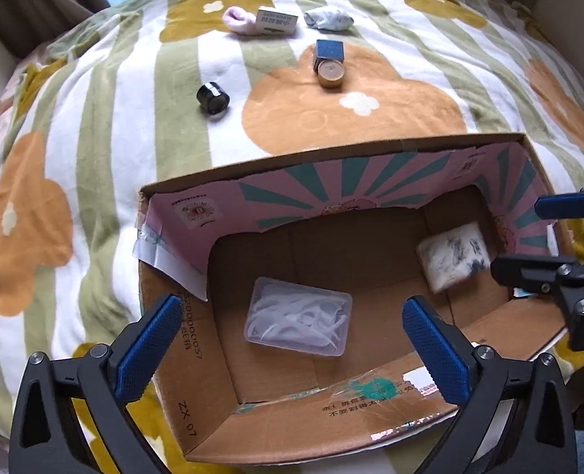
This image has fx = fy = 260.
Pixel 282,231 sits 23.6 centimetres from the camera.
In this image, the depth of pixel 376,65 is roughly 30.9 centimetres.
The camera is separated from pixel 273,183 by 16.7 centimetres.
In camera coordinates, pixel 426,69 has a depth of 29.2 centimetres.
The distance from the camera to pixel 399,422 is 10.9 centimetres.
